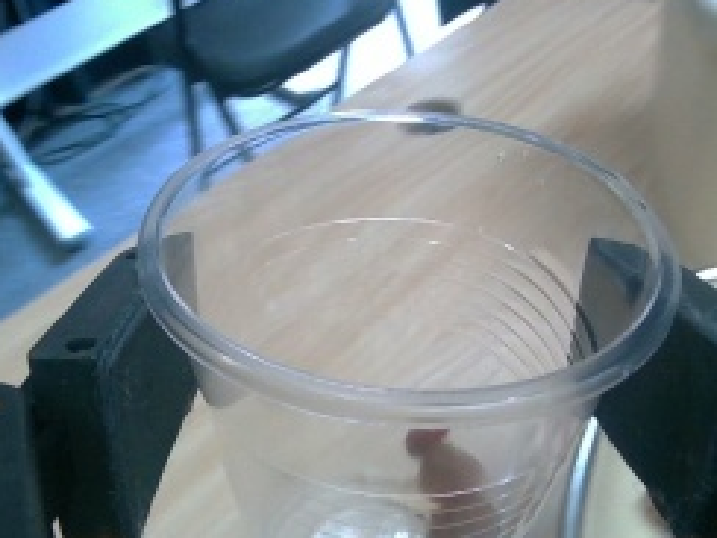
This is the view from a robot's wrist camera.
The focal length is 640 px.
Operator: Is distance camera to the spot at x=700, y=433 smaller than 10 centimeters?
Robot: Yes
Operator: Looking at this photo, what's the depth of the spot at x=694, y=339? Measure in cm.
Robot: 7.9
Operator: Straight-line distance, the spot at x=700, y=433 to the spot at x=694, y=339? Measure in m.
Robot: 0.011
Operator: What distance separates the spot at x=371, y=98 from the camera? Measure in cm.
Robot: 55.6
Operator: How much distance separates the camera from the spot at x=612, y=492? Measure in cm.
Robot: 17.0
